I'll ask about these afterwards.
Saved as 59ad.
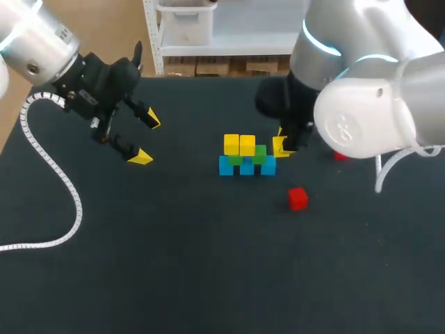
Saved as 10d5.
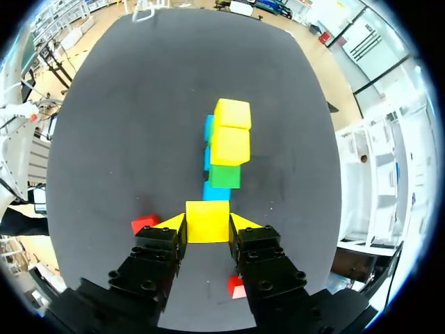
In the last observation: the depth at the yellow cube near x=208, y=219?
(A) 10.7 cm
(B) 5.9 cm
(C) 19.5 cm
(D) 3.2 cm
(A)

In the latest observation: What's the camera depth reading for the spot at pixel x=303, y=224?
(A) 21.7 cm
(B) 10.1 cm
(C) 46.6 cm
(A)

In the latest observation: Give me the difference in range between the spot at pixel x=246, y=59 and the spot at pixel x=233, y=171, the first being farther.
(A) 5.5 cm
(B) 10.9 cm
(B)

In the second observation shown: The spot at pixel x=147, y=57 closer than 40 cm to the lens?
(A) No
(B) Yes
(B)

